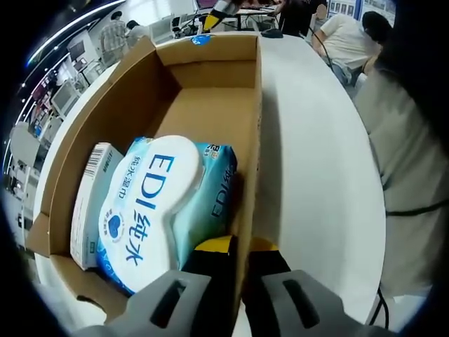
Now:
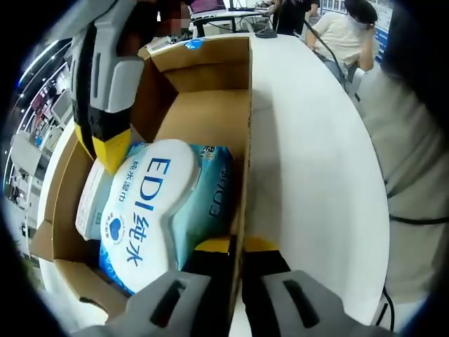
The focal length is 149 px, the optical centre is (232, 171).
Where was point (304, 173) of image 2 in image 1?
[305, 176]
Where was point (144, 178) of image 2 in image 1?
[146, 175]
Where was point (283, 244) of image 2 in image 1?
[281, 244]
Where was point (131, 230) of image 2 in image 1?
[131, 228]
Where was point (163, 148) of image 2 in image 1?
[167, 145]
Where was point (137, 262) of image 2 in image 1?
[137, 262]
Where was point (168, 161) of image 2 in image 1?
[171, 159]
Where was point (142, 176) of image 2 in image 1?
[144, 173]
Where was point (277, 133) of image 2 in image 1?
[280, 134]
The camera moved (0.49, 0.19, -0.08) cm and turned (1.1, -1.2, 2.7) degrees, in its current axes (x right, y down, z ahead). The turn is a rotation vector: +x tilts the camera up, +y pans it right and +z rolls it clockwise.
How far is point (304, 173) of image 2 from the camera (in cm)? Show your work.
In image 1: (305, 176)
Lens distortion: too large to triangulate
Depth by eye ≈ 14.1 cm
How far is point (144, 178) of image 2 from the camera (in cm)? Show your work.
In image 1: (146, 175)
Lens distortion: too large to triangulate
Depth by eye ≈ 8.7 cm
